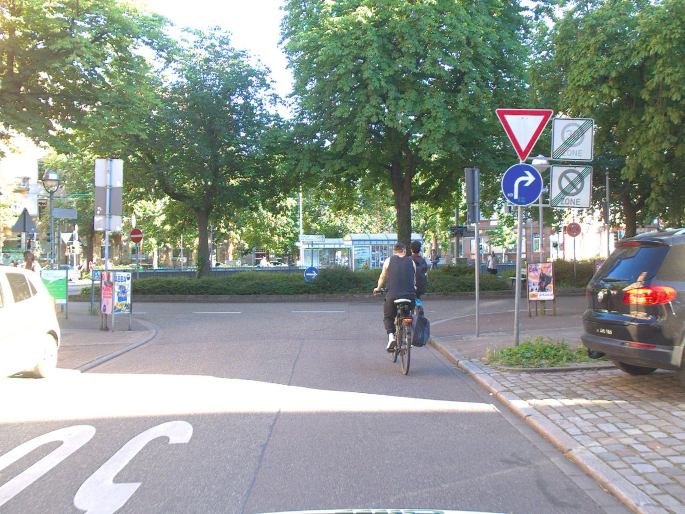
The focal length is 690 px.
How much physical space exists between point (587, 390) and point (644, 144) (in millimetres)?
13371

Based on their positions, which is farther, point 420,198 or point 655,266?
point 420,198

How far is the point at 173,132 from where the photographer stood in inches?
1079

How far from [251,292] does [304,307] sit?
241 inches

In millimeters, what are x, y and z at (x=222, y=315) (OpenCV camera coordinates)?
(-3308, 1526, 19192)

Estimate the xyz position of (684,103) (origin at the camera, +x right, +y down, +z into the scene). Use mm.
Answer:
(8608, -3693, 17235)

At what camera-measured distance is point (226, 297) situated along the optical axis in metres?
26.9

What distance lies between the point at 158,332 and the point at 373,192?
2050 cm

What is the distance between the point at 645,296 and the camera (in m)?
7.00

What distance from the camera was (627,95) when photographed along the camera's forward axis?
1942cm

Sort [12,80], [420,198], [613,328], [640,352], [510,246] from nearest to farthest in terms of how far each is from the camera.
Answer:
1. [640,352]
2. [613,328]
3. [12,80]
4. [420,198]
5. [510,246]

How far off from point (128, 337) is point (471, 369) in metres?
7.64

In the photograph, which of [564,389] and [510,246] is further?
[510,246]

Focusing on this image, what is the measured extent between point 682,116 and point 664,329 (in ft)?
43.1

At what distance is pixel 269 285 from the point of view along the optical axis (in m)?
27.2

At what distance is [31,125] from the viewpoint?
1938 centimetres

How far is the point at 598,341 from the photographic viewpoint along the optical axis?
7638mm

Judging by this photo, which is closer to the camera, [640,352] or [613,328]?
[640,352]

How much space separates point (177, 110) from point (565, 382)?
2263 centimetres

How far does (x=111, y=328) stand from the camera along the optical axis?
51.2 ft

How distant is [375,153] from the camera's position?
93.0 ft

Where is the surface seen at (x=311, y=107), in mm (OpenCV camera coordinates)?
(-1118, -5212, 25307)

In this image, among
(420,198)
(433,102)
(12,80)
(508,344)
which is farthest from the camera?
(420,198)
